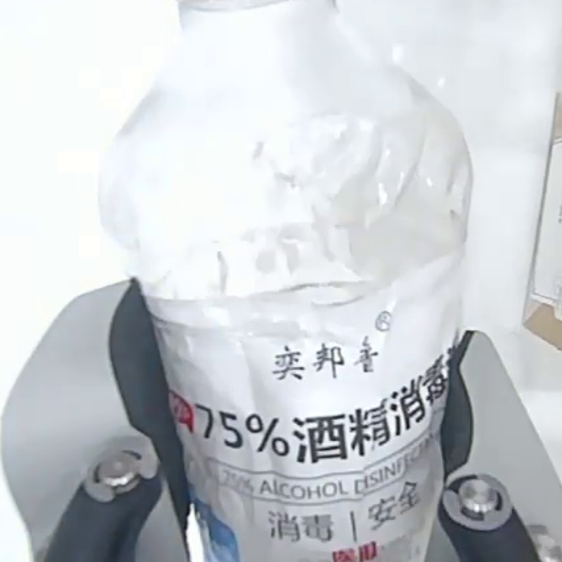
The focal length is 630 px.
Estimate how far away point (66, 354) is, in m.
0.11
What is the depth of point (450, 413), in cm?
12.0
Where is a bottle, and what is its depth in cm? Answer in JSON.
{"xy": [287, 188], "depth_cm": 9.3}
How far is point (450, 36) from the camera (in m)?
0.30
